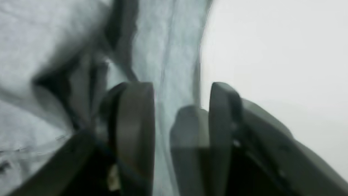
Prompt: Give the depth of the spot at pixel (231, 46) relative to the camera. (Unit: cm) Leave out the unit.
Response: 13.3

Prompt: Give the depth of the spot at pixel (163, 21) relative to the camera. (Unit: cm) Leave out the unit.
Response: 13.7

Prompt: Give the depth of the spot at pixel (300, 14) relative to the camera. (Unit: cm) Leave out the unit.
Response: 11.7

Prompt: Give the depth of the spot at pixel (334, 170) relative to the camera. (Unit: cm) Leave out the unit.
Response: 10.5

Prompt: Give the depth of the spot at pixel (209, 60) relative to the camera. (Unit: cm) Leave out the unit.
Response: 13.4

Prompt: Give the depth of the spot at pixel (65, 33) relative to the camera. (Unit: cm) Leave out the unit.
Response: 14.6

